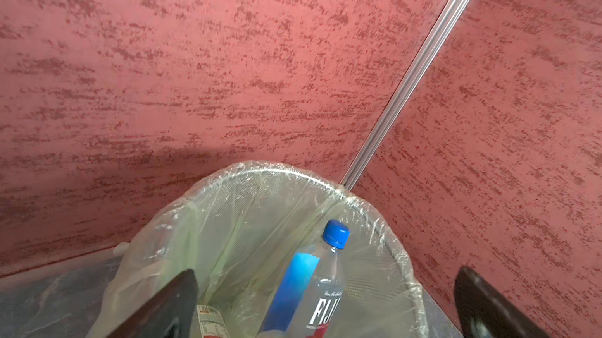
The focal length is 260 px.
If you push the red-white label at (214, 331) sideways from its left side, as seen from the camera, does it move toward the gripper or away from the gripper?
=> toward the gripper
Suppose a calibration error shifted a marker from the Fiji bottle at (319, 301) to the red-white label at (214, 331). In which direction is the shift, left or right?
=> left
